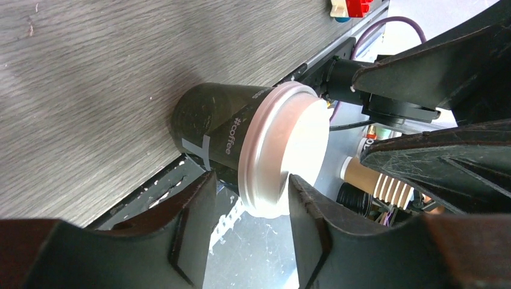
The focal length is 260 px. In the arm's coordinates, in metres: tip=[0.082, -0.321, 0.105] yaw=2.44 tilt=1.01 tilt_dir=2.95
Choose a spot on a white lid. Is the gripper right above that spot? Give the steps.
White lid: pixel (286, 138)
Spot straight below the gripper: (251, 177)
Gap right in the image ≈ 0.006 m
Gap up in the image ≈ 0.027 m
Image right, in the arm's axes = (cos(yaw), sin(yaw)) = (cos(2.44), sin(2.44)) = (-0.764, 0.645)
Image up, in the arm's axes = (-sin(yaw), cos(yaw)) = (-0.645, -0.764)
Move = gap right × image right + gap up × image up = 0.006 × (-0.764, 0.645) + 0.027 × (-0.645, -0.764) = (-0.022, -0.017) m
Goal = tip + move = (0.082, -0.321) + (-0.022, -0.017) = (0.060, -0.338) m
Distance to move = √((-0.022)² + (-0.017)²) = 0.028 m
Lined up (within 0.02 m)? 0.028 ≥ 0.02, so no
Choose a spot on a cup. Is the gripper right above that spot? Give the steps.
Cup: pixel (249, 130)
Spot straight below the gripper: (251, 177)
Gap right in the image ≈ 0.001 m
Gap up in the image ≈ 0.028 m
Image right, in the arm's axes = (cos(yaw), sin(yaw)) = (cos(2.44), sin(2.44)) = (-0.764, 0.645)
Image up, in the arm's axes = (-sin(yaw), cos(yaw)) = (-0.645, -0.764)
Move = gap right × image right + gap up × image up = 0.001 × (-0.764, 0.645) + 0.028 × (-0.645, -0.764) = (-0.019, -0.021) m
Goal = tip + move = (0.082, -0.321) + (-0.019, -0.021) = (0.063, -0.342) m
Distance to move = √((-0.019)² + (-0.021)²) = 0.028 m
Lined up (within 0.02 m)? 0.028 ≥ 0.02, so no
